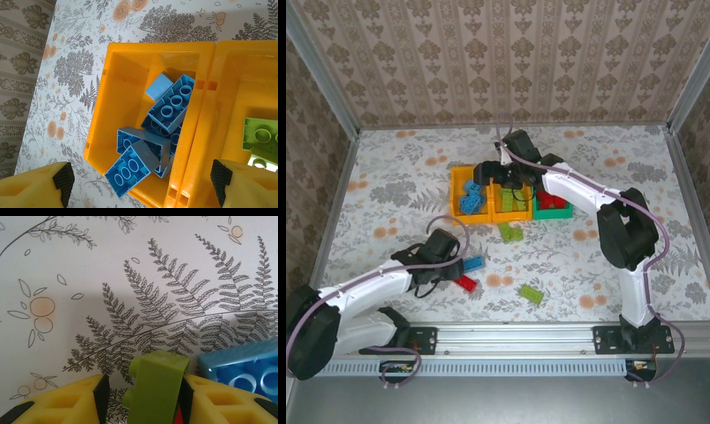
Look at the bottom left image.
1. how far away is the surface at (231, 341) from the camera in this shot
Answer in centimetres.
Maybe 11.0 cm.
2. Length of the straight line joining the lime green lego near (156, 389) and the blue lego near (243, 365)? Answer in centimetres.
About 5.1 cm.
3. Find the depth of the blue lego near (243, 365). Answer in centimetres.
It's roughly 9.1 cm from the lens.
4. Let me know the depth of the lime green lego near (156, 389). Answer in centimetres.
It's 7.9 cm away.
